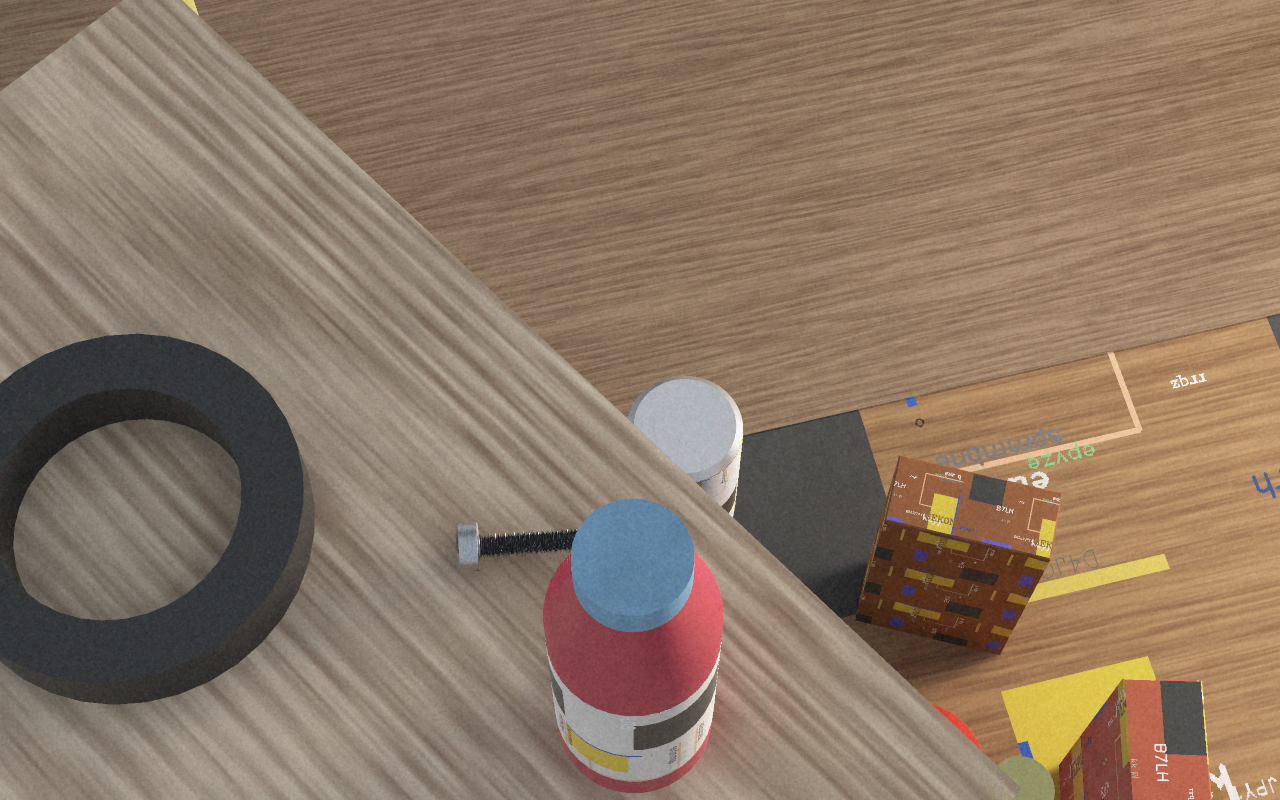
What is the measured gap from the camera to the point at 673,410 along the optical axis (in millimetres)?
1183

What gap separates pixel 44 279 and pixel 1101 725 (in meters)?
0.640

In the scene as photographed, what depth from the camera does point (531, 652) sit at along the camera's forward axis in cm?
64.5

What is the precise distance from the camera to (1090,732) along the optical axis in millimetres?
1135

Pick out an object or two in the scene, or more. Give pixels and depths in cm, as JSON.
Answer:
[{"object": "box", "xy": [957, 554], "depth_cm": 112.2}]

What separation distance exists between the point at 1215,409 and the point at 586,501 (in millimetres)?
754

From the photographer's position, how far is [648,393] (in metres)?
1.187

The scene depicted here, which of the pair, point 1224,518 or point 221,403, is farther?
point 1224,518

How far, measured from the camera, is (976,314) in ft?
6.743

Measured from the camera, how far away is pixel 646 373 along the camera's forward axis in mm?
2029

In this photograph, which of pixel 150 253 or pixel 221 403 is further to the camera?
pixel 150 253

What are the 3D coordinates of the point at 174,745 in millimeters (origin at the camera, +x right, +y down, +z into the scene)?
(-141, 105, 633)

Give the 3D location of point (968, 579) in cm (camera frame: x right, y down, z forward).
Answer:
(18.1, 9.9, 115.1)

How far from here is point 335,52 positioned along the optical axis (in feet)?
7.151

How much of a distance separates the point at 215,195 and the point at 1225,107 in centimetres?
164.0

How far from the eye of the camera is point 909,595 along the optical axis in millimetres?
1197

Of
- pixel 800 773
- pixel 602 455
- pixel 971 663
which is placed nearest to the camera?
pixel 800 773

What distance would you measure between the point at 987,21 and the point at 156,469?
1.665 meters
